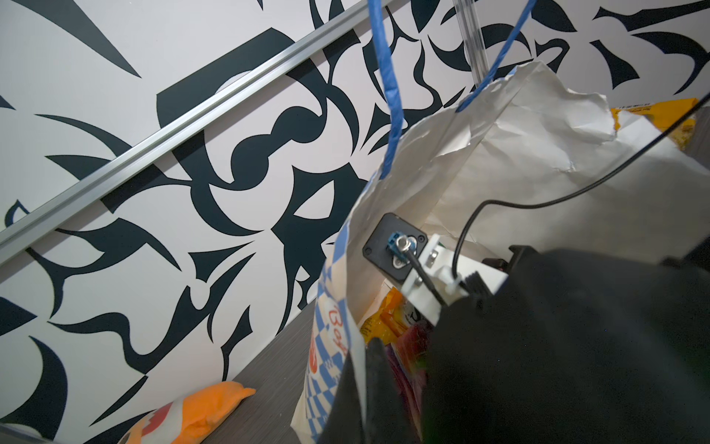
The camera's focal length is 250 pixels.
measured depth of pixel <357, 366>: 0.076 m
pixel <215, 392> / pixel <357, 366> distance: 0.506 m
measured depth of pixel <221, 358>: 0.526 m
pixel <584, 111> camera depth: 0.203 m
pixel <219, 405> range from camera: 0.416 m
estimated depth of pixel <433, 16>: 0.640 m
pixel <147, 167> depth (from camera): 0.399 m
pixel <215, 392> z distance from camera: 0.432 m
